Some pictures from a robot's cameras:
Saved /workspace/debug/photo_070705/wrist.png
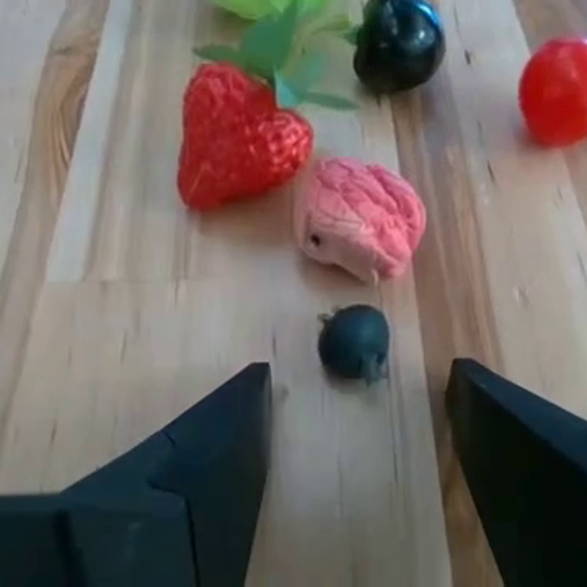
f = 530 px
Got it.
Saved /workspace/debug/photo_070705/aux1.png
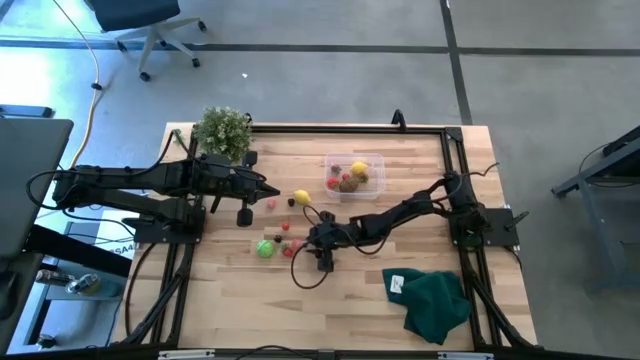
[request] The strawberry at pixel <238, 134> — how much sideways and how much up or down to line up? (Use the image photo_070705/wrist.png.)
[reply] 0.028 m left and 0.048 m up
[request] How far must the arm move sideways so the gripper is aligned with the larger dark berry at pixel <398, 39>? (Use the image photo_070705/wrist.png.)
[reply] 0.010 m right
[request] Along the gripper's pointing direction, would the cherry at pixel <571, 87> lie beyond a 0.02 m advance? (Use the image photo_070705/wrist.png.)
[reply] yes
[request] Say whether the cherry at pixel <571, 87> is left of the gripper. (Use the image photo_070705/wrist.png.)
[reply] no
